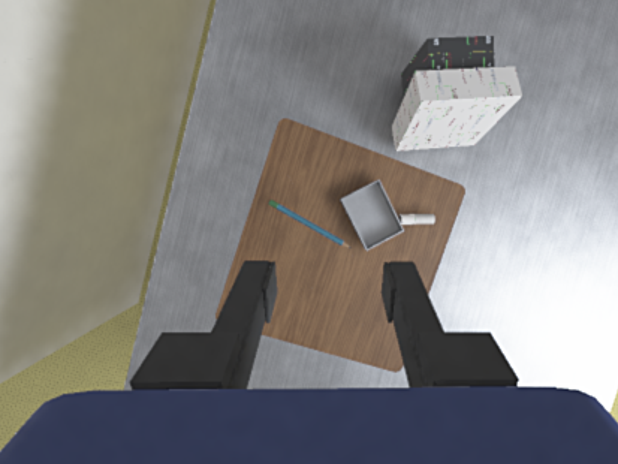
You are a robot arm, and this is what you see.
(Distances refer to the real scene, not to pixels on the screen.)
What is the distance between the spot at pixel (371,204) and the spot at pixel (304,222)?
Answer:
~101 mm
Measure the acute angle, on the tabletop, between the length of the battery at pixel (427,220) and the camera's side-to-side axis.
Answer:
~1 degree
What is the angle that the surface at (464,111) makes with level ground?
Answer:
~73 degrees
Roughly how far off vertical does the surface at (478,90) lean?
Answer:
~75 degrees
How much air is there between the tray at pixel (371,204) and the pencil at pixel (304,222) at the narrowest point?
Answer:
~17 mm
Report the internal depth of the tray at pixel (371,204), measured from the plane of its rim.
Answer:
~16 mm
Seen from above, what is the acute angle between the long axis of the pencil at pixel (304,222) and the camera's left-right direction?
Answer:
~30 degrees
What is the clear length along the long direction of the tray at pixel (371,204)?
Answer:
~78 mm
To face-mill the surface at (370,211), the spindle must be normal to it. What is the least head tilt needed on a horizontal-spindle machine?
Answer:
~90 degrees
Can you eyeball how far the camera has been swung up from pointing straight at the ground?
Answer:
~4 degrees
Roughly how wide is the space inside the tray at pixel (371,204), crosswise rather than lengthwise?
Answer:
~58 mm
